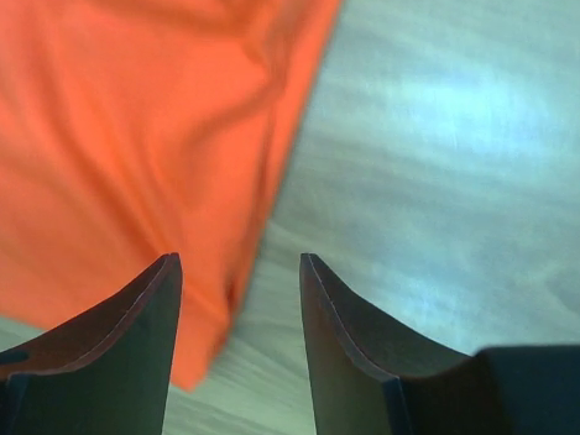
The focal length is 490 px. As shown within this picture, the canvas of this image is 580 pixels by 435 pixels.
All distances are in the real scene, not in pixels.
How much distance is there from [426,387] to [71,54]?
205 millimetres

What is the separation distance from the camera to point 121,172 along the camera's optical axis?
0.669ft

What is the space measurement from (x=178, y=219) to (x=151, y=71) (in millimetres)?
63

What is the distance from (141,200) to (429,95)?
0.419 ft

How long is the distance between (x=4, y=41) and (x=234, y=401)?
0.194 m

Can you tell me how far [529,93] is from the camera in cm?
19.6

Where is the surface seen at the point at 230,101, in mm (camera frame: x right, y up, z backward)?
(-24, 47, -196)

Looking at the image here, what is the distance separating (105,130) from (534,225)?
184 millimetres

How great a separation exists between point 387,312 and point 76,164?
0.150 metres

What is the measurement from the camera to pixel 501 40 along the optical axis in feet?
0.630

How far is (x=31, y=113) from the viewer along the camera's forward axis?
19.9 cm

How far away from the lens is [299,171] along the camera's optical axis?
208 mm

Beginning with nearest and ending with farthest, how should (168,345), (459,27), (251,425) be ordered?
1. (168,345)
2. (459,27)
3. (251,425)

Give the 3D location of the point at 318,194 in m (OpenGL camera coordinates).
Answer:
(0.012, 0.010, -0.210)

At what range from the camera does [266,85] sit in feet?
0.640

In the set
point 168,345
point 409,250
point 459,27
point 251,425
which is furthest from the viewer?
point 251,425

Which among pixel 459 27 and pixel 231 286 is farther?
pixel 231 286

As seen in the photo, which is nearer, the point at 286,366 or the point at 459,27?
the point at 459,27

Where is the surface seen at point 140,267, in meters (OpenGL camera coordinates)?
(-0.066, -0.022, -0.211)

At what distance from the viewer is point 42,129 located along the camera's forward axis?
20.0 centimetres

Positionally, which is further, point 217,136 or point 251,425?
point 251,425

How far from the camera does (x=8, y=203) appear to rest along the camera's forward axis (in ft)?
0.681

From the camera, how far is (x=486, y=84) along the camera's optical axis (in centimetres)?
19.6
